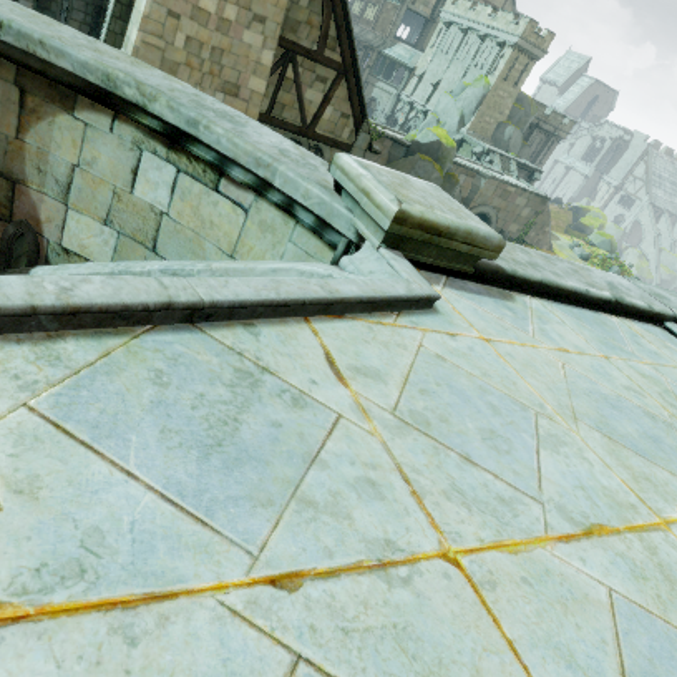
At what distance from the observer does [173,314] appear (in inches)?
73.4

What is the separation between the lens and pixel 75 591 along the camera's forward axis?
1.00 m

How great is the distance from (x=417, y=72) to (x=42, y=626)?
71.0 m

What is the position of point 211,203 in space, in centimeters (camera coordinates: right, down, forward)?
(-106, -111, 433)

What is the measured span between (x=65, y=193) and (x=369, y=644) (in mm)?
4703

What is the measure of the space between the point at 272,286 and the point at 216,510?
1.15 meters

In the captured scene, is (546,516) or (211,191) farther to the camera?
(211,191)

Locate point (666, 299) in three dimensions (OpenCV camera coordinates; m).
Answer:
(3.33, -0.39, 5.83)

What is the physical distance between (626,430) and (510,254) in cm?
192

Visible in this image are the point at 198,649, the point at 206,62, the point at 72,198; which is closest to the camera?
the point at 198,649

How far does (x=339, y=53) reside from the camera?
18.5 m

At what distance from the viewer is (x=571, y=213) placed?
239 ft

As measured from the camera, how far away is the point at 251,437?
1.60 m

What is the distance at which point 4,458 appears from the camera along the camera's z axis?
1155 millimetres

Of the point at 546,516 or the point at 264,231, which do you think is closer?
the point at 546,516

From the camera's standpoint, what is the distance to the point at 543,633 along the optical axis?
1.50 metres

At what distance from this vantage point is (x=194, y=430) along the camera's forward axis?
4.95 feet

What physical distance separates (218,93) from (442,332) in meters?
14.8

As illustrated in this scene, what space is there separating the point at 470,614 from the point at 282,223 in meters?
3.19

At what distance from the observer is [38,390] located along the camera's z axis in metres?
1.36

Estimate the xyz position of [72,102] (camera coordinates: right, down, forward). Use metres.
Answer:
(-2.22, -1.96, 4.26)

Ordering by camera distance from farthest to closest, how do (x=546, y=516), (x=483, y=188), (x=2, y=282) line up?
(x=483, y=188), (x=546, y=516), (x=2, y=282)
